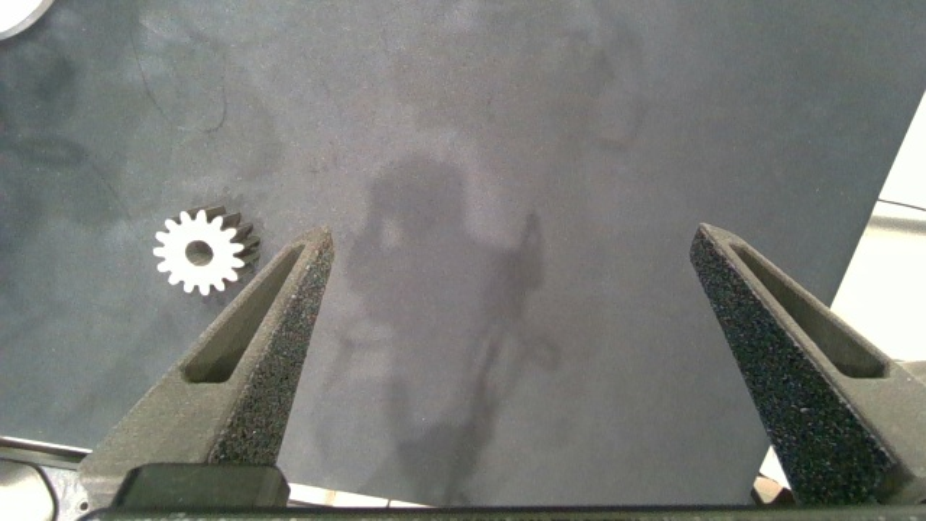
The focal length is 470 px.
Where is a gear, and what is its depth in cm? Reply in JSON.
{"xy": [207, 251], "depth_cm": 28.7}
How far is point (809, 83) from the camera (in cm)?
32.6
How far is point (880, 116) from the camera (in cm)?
33.7
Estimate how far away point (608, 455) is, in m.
0.369
